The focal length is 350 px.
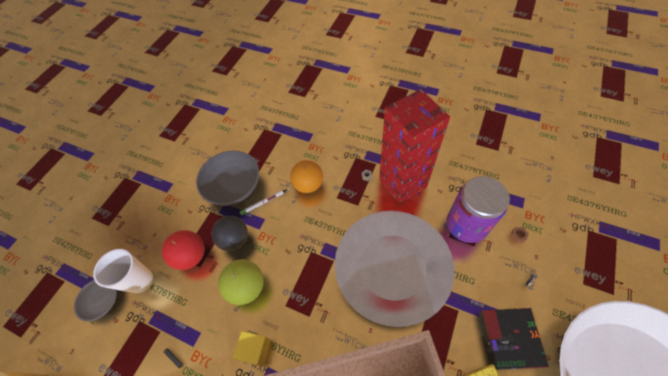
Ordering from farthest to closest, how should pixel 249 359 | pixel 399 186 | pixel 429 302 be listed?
pixel 399 186 > pixel 429 302 > pixel 249 359

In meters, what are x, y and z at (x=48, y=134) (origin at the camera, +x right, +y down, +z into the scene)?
(-0.710, -0.133, 0.867)

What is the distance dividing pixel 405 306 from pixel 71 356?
1.920 ft

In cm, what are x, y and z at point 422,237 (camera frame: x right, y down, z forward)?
(16.6, 9.3, 65.6)

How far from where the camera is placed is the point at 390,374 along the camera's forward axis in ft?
1.822

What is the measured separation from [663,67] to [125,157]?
1.297m

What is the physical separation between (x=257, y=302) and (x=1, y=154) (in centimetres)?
76.0

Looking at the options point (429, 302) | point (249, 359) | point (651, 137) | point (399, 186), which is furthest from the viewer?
point (651, 137)

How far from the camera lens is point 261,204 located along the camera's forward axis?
722 millimetres

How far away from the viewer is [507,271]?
625mm

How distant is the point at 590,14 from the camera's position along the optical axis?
949 mm

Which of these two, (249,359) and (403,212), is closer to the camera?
(249,359)

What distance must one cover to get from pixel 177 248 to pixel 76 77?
2.281ft

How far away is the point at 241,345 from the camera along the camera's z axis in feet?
1.821

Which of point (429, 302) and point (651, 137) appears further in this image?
point (651, 137)

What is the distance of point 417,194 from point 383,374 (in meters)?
0.339

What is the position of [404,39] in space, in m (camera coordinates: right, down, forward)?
(0.192, -0.406, 0.951)

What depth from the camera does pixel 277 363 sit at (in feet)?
1.892

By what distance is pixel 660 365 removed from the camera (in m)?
0.535

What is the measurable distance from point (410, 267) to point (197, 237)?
398 millimetres

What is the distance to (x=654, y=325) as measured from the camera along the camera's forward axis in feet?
1.793

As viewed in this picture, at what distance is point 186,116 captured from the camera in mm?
865

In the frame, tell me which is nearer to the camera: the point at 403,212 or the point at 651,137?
the point at 403,212
